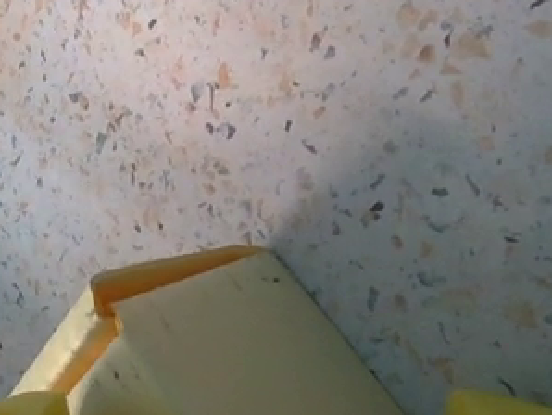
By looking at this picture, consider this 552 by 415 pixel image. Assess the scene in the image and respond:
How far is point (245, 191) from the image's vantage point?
5.03 inches

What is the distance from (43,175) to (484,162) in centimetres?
9.8

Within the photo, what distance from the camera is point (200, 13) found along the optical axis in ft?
0.422

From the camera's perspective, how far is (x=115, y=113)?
14.4 centimetres

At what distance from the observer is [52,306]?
0.531 feet

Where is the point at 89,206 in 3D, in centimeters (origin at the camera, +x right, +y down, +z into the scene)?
(-3.9, 0.0, 15.1)

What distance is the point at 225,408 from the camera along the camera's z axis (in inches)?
3.57

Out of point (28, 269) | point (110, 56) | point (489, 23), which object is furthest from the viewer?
point (28, 269)

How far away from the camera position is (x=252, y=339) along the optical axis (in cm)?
10.4

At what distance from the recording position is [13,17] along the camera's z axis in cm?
15.9

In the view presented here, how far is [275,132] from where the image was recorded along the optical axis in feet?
0.403

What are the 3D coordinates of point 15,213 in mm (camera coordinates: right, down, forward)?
(-60, 1, 166)

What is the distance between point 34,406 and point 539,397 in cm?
6.7

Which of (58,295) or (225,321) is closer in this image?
(225,321)

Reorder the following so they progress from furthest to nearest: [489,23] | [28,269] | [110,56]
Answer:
[28,269] → [110,56] → [489,23]

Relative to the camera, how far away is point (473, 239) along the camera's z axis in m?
0.106

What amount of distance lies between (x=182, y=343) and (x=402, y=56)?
0.053 m

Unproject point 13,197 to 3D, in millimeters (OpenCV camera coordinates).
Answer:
(-61, -2, 166)

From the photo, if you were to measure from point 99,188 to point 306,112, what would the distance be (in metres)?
0.053

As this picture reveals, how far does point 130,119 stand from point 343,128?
1.88 inches

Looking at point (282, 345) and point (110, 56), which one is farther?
point (110, 56)

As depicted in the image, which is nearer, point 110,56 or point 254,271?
point 254,271
